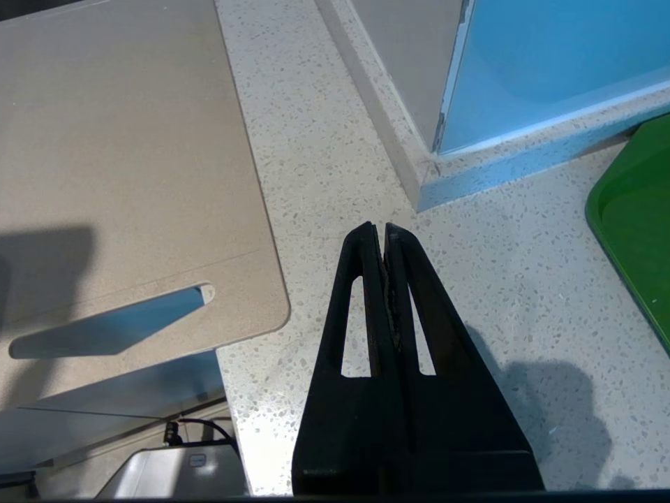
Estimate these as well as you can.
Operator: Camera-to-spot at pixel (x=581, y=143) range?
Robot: 32.3 centimeters.
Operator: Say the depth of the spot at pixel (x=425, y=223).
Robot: 33.1 centimeters.
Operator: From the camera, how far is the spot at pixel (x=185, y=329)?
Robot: 31.1 centimeters.
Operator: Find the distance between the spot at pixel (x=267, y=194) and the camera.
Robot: 35.7 centimeters.
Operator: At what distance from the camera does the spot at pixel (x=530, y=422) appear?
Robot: 27.0 centimeters.
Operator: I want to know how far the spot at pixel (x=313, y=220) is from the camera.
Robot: 34.3 centimeters.
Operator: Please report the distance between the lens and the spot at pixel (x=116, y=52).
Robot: 42.5 centimeters.
